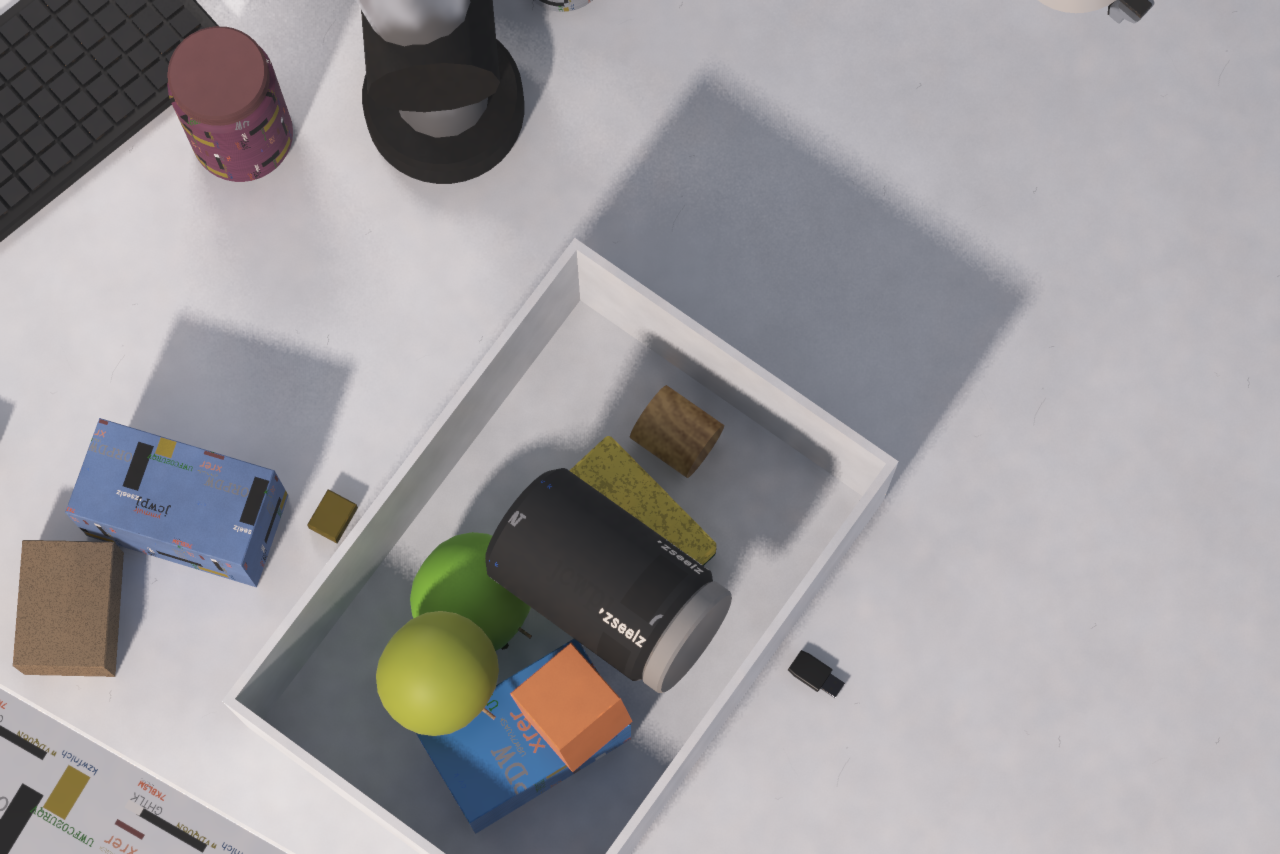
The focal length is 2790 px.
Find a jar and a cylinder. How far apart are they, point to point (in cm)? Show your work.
Jar: pixel (607, 579), depth ≈ 175.1 cm
Cylinder: pixel (676, 431), depth ≈ 189.2 cm
Offset across the image ≈ 10.3 cm
Depth offset = 189.2 − 175.1 = 14.1 cm
Straight-line distance = √(offset across the image² + depth offset²) = √(10.3² + 14.1²) = 17.5 cm
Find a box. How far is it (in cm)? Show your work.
Location: (177, 502)
Edge pixels: (79, 472), (275, 531)
Size in the image = √((275 − 79)² + (531 − 472)²) = 205 px
Physical size ≈ 13.7 cm
Distance = focal length × physical size ÷ size in the image = 2790 × 13.7 ÷ 205 = 186.5 cm
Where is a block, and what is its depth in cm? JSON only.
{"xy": [332, 516], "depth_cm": 191.1}
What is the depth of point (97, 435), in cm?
185.9
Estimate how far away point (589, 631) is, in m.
1.76
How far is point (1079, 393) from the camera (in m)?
1.95
